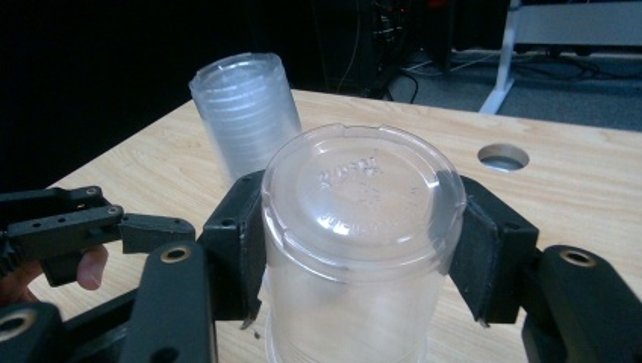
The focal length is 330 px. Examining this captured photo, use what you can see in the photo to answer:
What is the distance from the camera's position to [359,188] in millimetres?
85

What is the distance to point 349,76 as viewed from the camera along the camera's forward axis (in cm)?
160.3

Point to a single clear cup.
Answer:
(361, 227)

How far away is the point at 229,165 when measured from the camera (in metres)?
0.18

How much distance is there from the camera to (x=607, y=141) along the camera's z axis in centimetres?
34.6

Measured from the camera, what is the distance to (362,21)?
57.23 inches

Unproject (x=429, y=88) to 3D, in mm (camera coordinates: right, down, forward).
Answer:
(590, -502, 1780)

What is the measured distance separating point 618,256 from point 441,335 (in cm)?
15.2

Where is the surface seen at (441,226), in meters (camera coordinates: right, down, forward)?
(0.028, 0.011, 0.076)

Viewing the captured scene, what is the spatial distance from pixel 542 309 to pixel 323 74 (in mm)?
1556

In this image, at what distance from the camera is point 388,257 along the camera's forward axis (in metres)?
0.07

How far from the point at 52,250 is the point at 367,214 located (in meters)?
0.18

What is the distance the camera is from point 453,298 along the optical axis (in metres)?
0.25

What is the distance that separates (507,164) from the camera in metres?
0.37

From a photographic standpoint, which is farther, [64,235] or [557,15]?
[557,15]

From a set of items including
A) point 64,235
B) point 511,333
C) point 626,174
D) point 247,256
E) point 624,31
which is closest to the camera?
point 247,256

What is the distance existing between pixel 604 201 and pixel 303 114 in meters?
0.38

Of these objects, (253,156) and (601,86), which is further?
(601,86)
